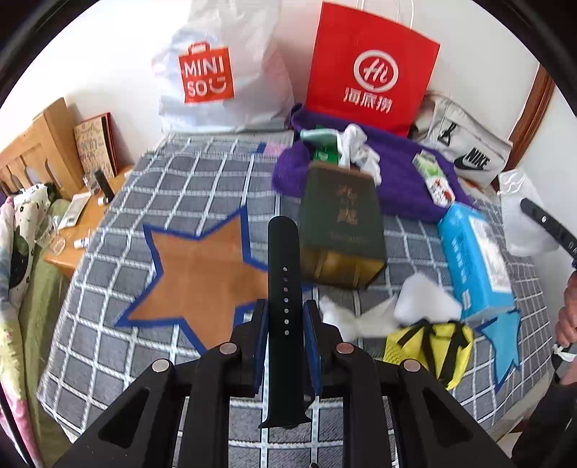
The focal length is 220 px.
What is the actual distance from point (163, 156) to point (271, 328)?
323mm

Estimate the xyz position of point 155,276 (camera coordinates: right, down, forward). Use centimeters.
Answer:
(-13.2, 2.7, 19.8)

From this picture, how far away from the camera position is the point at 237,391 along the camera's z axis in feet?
0.214

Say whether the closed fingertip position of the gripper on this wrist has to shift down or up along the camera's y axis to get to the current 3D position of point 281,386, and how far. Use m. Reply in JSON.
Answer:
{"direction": "down", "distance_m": 0.040}

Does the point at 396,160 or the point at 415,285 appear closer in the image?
the point at 415,285

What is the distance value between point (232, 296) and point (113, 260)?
147 millimetres

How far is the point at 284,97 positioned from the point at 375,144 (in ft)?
0.651

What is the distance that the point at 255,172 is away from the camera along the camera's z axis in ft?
0.965

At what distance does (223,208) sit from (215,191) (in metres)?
0.033

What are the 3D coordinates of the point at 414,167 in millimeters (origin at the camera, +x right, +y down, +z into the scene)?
(254, -162, 361)

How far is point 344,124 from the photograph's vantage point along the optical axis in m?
0.368

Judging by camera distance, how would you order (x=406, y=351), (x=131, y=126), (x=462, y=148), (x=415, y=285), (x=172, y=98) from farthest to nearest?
1. (x=131, y=126)
2. (x=462, y=148)
3. (x=172, y=98)
4. (x=415, y=285)
5. (x=406, y=351)

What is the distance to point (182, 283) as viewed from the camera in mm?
199

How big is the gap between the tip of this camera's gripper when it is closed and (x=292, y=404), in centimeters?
5.8

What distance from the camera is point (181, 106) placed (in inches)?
11.15

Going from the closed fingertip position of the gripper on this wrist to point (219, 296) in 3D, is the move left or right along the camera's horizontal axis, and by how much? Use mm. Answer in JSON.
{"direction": "left", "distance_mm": 60}

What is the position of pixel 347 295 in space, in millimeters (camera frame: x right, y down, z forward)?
(62, 45, 213)

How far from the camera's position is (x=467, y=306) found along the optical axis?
19.6 centimetres

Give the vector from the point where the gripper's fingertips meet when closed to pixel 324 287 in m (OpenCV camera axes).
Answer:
(0.039, 0.002, 0.085)

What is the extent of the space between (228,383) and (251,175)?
271mm

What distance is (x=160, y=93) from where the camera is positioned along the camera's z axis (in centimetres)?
26.4

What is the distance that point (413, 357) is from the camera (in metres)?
0.149

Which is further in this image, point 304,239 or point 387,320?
point 387,320

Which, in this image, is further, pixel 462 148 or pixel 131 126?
pixel 131 126

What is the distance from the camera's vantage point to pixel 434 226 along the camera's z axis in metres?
0.286

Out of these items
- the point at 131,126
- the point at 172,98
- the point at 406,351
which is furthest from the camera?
the point at 131,126

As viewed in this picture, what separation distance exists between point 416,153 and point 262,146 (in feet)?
1.043
